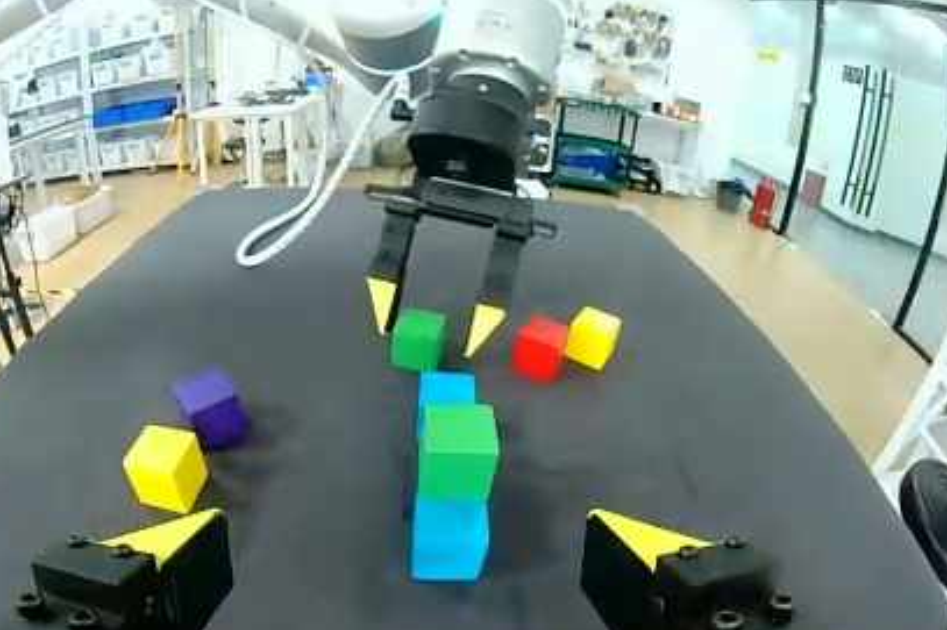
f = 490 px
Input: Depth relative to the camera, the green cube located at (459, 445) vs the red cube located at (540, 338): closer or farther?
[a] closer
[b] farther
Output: a
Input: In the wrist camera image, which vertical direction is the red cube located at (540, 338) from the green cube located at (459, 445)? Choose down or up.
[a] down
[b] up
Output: b
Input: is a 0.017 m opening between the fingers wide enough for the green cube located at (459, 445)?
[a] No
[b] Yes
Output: a
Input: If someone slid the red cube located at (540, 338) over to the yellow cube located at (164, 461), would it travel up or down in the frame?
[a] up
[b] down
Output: b
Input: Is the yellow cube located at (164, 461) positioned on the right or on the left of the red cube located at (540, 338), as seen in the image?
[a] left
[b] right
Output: a
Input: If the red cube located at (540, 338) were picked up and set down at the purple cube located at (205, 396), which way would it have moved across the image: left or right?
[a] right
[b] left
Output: b
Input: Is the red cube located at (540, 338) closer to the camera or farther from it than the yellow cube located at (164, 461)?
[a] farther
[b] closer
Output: a
